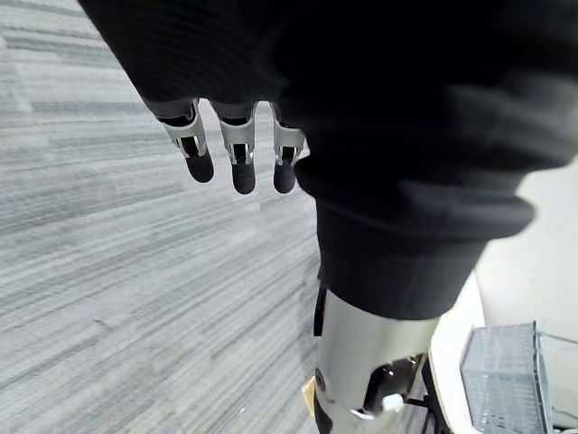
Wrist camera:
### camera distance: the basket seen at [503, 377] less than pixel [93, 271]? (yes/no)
No

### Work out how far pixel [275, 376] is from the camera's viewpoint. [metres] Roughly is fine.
0.81 m

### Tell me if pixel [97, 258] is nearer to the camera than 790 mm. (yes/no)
Yes

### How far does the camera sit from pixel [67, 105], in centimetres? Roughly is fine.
53 cm

